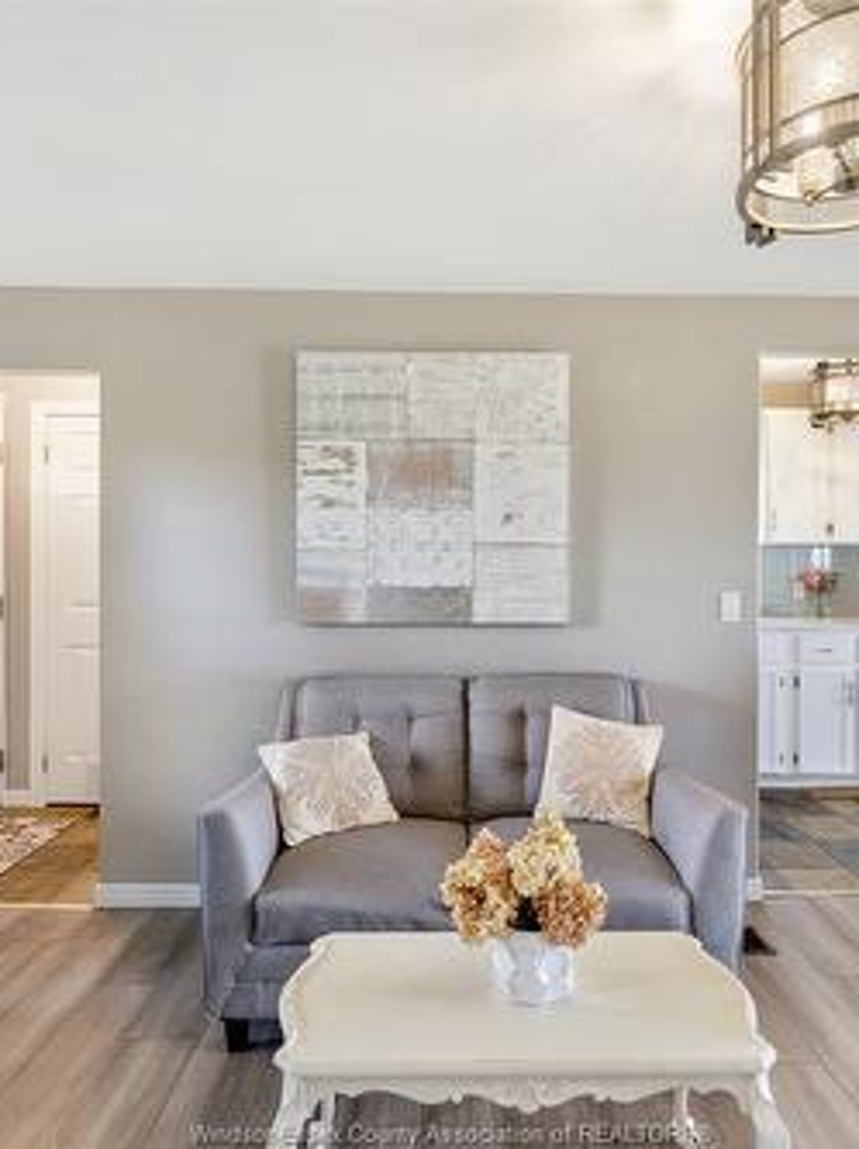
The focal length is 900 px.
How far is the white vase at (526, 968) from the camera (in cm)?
178.2
